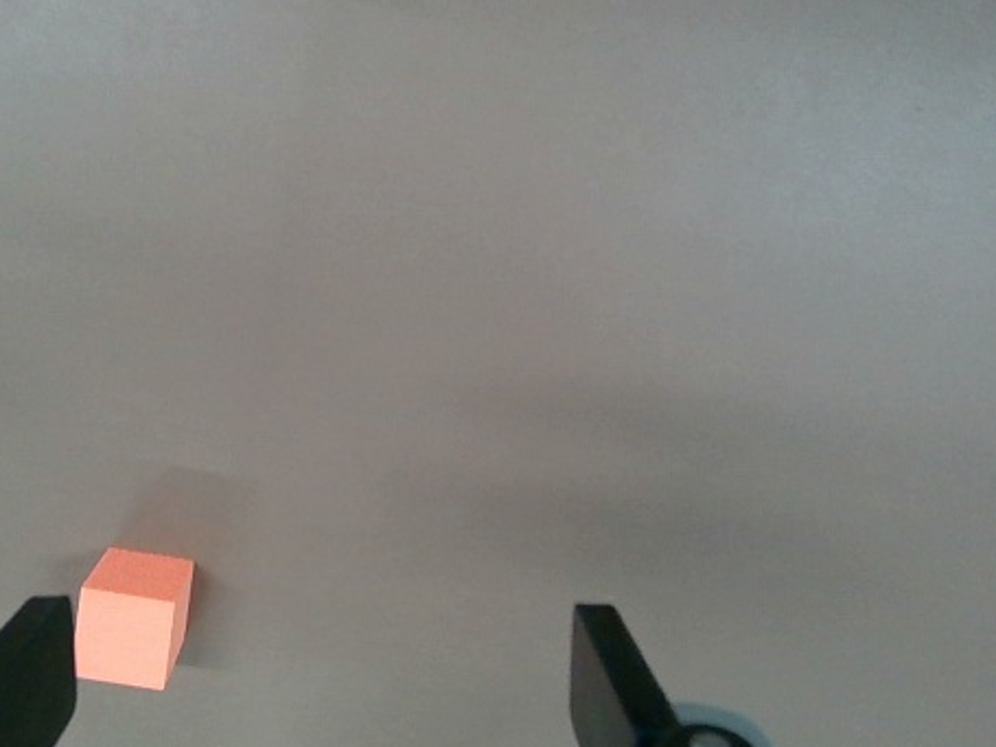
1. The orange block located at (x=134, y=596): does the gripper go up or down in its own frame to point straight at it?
In the gripper frame, pointing straight at the orange block located at (x=134, y=596) requires the gripper to move down.
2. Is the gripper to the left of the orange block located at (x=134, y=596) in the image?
nope
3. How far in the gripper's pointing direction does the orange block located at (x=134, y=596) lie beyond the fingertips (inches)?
Moving straight along its axis, the tool tip reaches the level of the orange block located at (x=134, y=596) after 13.9 in.
